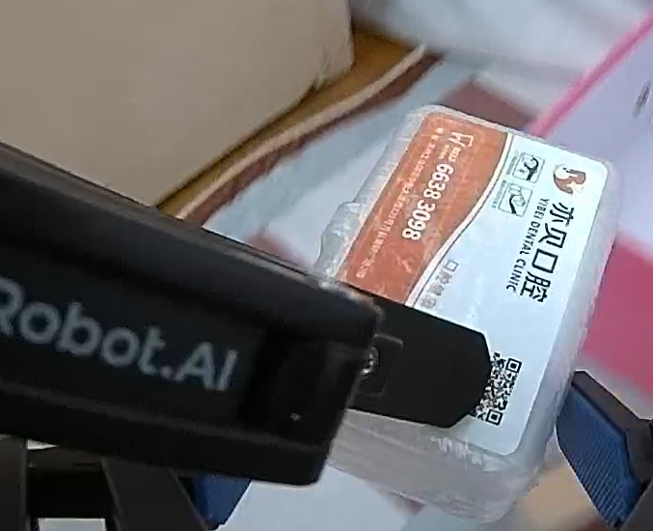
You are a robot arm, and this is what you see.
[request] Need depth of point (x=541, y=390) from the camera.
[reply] 12.3cm
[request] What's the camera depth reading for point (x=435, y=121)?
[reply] 15.5cm
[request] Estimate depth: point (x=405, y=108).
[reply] 51.4cm
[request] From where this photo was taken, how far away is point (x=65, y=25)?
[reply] 36.1cm
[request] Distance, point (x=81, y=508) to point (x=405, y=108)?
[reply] 45.9cm
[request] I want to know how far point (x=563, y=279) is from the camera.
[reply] 13.1cm
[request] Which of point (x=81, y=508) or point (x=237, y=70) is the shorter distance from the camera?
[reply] Point (x=81, y=508)
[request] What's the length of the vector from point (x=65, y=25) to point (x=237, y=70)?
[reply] 14.0cm
